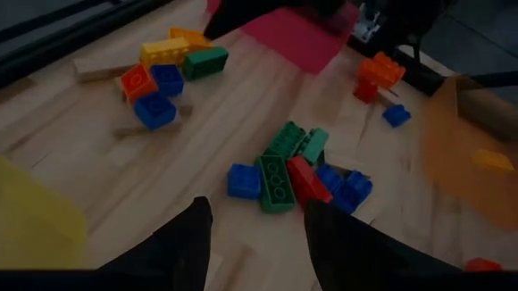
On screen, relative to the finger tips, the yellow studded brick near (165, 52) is higher.
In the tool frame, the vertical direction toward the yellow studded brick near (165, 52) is up.
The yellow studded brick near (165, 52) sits 12.8 inches from the gripper's fingertips.
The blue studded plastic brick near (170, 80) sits 10.6 inches from the gripper's fingertips.
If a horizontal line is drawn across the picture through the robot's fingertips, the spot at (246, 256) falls below it.
